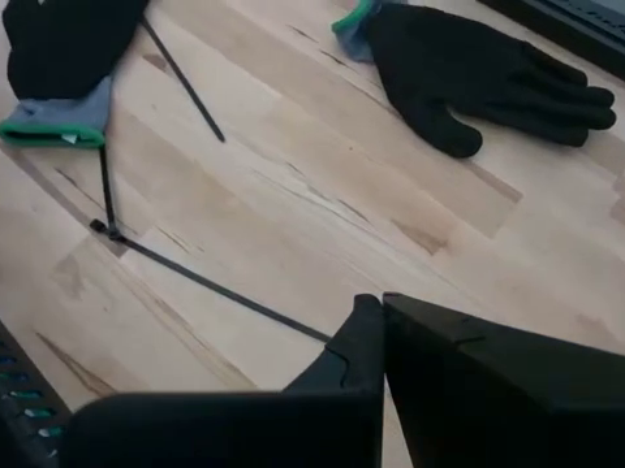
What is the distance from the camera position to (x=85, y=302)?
0.986 ft

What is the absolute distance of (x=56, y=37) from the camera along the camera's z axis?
14.33 inches

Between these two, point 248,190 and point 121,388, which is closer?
point 121,388

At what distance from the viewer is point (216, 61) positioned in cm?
36.5

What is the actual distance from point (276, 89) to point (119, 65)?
0.14 meters

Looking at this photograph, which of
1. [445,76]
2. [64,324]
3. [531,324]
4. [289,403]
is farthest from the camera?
[445,76]

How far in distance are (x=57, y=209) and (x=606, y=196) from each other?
407 millimetres

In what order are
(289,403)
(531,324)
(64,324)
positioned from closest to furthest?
(289,403) < (531,324) < (64,324)

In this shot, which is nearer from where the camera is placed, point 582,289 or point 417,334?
point 417,334

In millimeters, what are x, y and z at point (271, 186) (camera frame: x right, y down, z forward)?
(-30, -36, 320)

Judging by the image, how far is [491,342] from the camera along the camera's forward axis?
65 millimetres

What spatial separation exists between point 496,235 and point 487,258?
0.060ft

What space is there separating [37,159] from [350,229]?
0.25 m

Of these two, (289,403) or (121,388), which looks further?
(121,388)

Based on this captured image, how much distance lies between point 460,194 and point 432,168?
0.094ft

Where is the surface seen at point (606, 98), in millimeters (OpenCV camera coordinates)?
(217, -101, 295)

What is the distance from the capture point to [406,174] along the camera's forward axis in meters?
0.31

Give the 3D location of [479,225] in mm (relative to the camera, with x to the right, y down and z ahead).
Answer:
(120, -6, 295)

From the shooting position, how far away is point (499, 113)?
311 mm

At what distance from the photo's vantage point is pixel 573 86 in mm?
302

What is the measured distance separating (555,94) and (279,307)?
25.7cm

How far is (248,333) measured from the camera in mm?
283

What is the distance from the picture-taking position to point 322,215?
30.8cm
